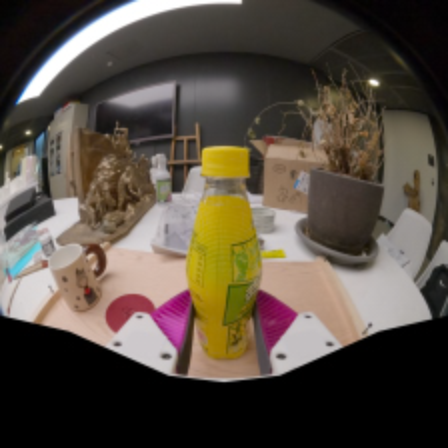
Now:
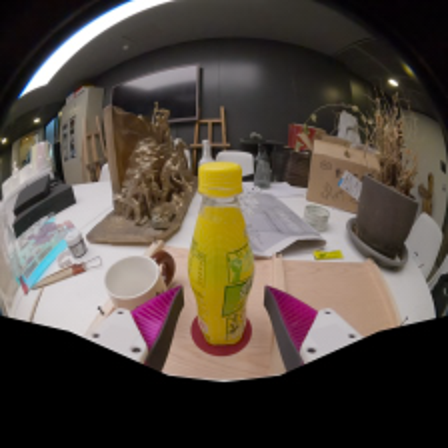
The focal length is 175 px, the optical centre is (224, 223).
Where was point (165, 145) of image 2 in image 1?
[123, 160]
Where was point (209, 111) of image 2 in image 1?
[184, 127]
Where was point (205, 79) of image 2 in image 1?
[181, 96]
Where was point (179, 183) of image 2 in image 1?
[135, 194]
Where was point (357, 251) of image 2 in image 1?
[306, 249]
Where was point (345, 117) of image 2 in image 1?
[318, 124]
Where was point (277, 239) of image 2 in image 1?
hidden
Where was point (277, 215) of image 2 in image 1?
hidden
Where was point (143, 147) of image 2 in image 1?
[104, 162]
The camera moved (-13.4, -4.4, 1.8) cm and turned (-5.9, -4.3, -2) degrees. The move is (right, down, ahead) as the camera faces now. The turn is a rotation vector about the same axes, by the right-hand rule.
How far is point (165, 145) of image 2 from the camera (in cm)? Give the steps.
Match in image 1: (123, 160)
Lens distortion: too large to triangulate
Estimated depth ≈ 57.2 cm
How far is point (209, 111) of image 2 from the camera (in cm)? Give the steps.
Match in image 1: (184, 127)
Lens distortion: too large to triangulate
Estimated depth ≈ 200.2 cm
